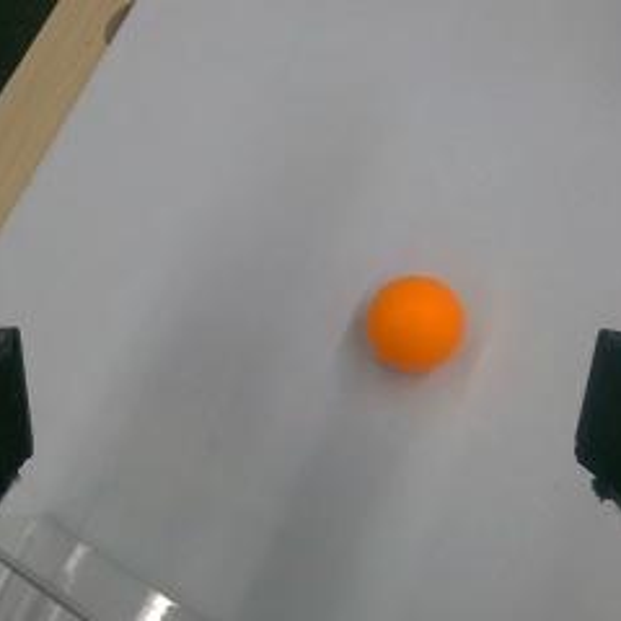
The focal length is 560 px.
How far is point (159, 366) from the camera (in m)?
0.295
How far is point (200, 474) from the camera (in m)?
0.269
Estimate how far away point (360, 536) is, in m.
0.239
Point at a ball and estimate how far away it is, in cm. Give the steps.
Position in the image: (415, 322)
Opposite edges: (363, 323), (464, 323)
Size in pixels = 464 - 363 = 101 px
Actual size ≈ 4.1 cm
Distance = focal length * actual size / size in pixels = 560 * 4.1 / 101 = 22.7 cm
